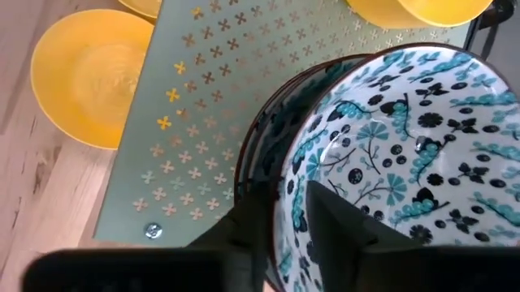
Prompt: Which way and how far, horizontally and vertically, to line the fingers up with the patterned bowl at column 407, row 144, in meters? Use a full sentence.
Response: The gripper is lined up with the patterned bowl at column 407, row 144 once it moves 0.066 m to the right and 0.007 m up.

Prompt: Which way and how far, horizontally and vertically, to line the fingers up with the yellow bowl at column 91, row 48, in meters? Use a full sentence.
Response: The gripper is lined up with the yellow bowl at column 91, row 48 once it moves 0.172 m to the left and 0.056 m up.

Prompt: Suppose you drive the end effector forward by 0.37 m. Would you still come up short of the yellow bowl at column 91, row 48? Write 1 for yes and 0 for no.
Response: 0

Prompt: Quick one: depth of the patterned bowl at column 407, row 144, in meters? Use a full sentence.
Response: The camera is separated from the patterned bowl at column 407, row 144 by 0.143 m.

